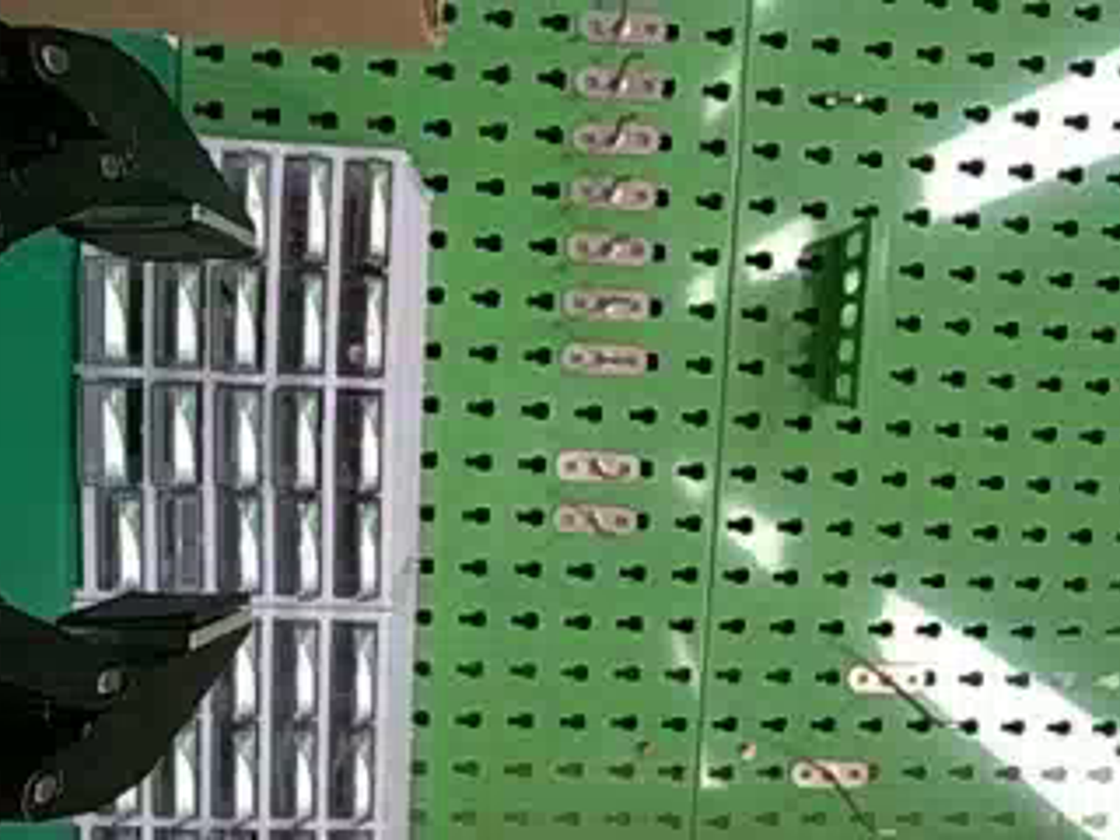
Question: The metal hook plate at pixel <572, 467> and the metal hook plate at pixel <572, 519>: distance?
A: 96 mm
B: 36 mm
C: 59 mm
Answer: C

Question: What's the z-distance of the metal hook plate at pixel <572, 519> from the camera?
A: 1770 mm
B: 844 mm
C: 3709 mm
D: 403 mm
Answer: B

